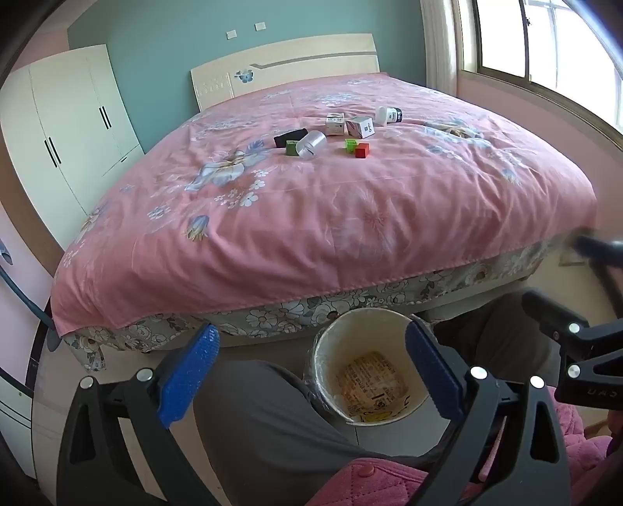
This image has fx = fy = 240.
Operator: the depth at the point at (343,222)? Report lengths in mm. No need to be exact.
Robot: Around 353 millimeters.
Operator: Is the point at (221,115) set back farther from the camera than the point at (408,210)? Answer yes or no.
Robot: Yes
Operator: The point at (292,284) closer than 500 millimeters to the lens? Answer yes or no.
Robot: Yes
Operator: Tell me how far into the scene the point at (204,123) sits, measured from the camera. Report lengths in mm. No need to be exact.
Robot: 1172 millimeters, roughly.
Operator: What's the camera depth reading for the point at (339,159)? Report lengths in mm. No need to be exact.
Robot: 426 millimeters.
Operator: At what distance from the camera does the point at (359,380) appear? Report lengths in mm. No need to be exact.
Robot: 633 millimeters.
